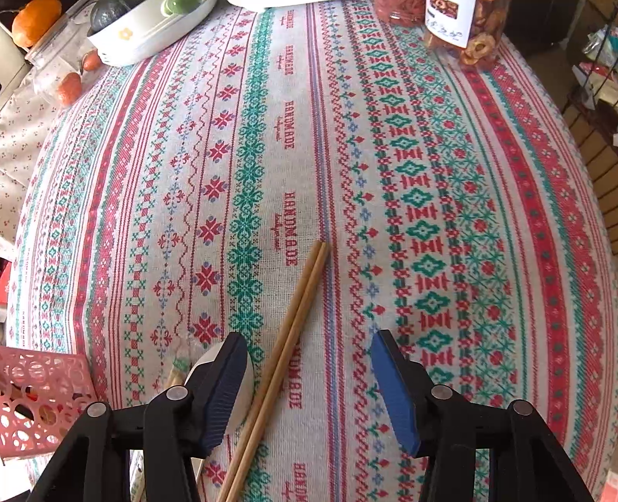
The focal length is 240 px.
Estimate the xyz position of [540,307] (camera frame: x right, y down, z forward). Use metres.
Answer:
(0.119, 0.025, 0.109)

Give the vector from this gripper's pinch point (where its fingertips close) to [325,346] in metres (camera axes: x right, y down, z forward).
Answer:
(0.006, 0.005, 0.003)

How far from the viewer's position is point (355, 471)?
0.367 feet

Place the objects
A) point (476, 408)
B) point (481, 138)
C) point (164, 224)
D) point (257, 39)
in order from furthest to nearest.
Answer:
point (257, 39), point (164, 224), point (481, 138), point (476, 408)

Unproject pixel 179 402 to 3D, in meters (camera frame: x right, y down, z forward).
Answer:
(-0.038, 0.042, 0.070)

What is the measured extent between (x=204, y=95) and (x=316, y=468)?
0.267 meters

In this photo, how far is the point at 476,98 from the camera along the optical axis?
148 mm

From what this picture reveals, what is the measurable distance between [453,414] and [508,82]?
0.747ft

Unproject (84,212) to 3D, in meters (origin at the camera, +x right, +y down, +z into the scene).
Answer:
(-0.204, -0.043, 0.194)

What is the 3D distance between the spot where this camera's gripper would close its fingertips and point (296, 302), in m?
0.019

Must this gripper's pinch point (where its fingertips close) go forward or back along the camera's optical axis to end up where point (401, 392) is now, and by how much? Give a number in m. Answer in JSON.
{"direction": "back", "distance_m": 0.052}

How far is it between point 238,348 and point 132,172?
0.583ft

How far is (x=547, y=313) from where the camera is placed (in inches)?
4.20

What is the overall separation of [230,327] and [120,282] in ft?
0.314

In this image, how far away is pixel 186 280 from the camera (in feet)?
0.511

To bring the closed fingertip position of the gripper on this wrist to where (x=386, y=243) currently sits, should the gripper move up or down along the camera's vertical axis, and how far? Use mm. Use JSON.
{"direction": "up", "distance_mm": 45}

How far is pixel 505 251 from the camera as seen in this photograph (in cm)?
12.2

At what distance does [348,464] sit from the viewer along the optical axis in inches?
4.47

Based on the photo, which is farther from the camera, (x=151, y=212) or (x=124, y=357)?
(x=151, y=212)

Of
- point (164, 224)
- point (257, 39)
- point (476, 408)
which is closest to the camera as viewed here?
point (476, 408)

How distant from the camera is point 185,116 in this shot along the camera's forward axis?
0.191 m

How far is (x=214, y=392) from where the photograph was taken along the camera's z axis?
0.079 meters

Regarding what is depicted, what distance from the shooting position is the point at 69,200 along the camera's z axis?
205 mm

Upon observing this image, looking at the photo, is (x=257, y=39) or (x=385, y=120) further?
(x=257, y=39)

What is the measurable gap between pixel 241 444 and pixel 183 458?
85 millimetres

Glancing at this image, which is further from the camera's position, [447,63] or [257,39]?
[257,39]
